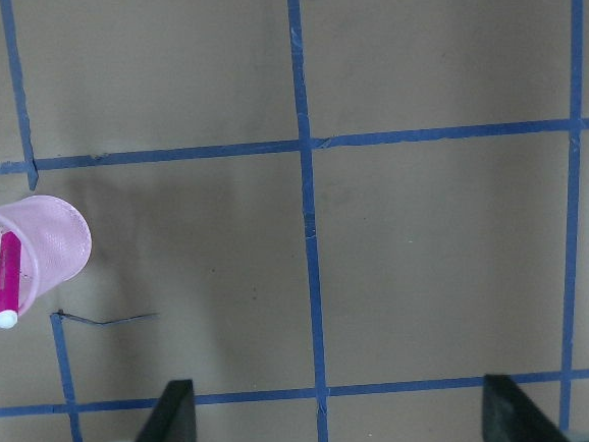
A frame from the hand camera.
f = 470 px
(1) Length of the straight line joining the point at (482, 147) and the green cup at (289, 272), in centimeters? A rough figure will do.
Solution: I can't see the green cup here.
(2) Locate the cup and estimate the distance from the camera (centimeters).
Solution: (45, 247), 36 cm
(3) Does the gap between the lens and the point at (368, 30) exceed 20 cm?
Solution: yes
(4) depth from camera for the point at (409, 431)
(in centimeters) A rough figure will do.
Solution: 47 cm
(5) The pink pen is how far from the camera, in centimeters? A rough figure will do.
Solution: 35 cm
